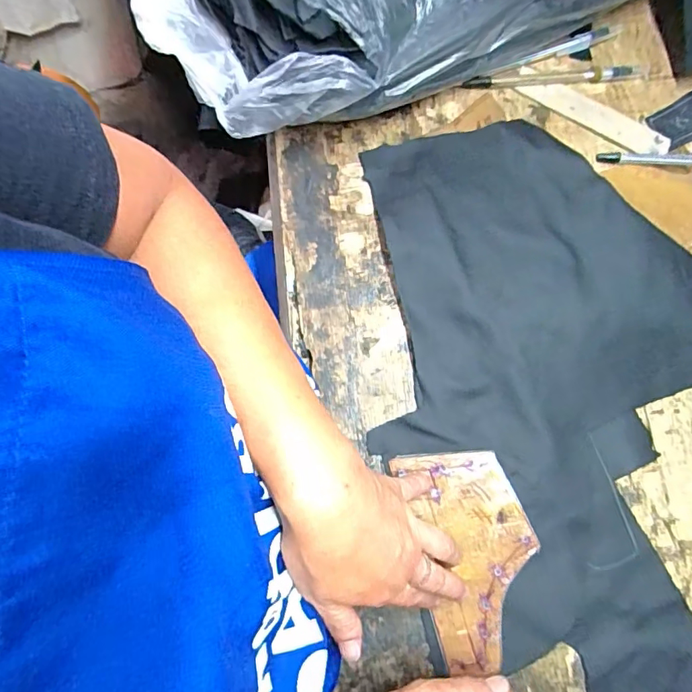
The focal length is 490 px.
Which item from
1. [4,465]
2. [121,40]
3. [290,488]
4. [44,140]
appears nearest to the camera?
[4,465]

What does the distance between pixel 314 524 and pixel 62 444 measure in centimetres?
13.2

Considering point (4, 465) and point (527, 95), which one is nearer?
point (4, 465)

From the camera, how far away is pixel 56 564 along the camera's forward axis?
0.470 feet

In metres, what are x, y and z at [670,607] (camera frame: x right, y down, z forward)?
(0.218, 0.175, 0.332)

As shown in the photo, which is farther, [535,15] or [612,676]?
[535,15]

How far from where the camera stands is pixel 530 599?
332 mm

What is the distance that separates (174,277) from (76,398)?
4.96 inches

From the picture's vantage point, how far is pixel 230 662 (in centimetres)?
19.5

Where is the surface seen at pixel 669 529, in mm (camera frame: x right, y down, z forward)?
(224, 127, 342)

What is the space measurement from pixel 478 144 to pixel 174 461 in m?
0.337

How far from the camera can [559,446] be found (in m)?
0.347

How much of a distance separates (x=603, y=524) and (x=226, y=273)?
300mm

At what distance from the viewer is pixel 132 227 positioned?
0.846ft

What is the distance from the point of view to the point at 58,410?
0.458 feet

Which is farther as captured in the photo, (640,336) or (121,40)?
(121,40)

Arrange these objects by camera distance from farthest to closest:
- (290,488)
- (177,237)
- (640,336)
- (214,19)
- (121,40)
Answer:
(121,40), (214,19), (640,336), (177,237), (290,488)

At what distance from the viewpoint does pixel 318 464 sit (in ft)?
0.791

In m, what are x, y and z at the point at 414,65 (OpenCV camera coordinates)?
(0.049, -0.199, 0.350)

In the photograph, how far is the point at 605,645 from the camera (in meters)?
0.324

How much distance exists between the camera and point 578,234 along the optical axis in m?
0.364

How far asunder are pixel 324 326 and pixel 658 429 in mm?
253

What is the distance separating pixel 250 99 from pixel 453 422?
0.272 metres
